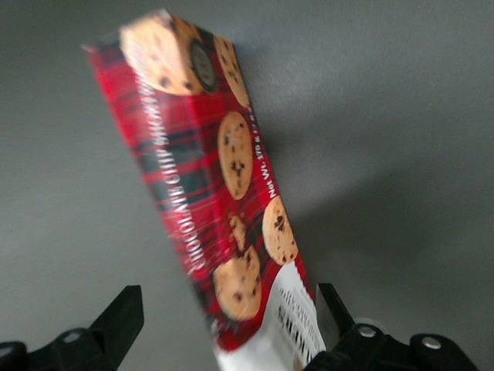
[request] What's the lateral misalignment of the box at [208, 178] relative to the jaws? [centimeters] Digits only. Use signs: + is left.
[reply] 0.6
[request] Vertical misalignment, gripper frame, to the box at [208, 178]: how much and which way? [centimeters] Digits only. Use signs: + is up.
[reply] 6.2
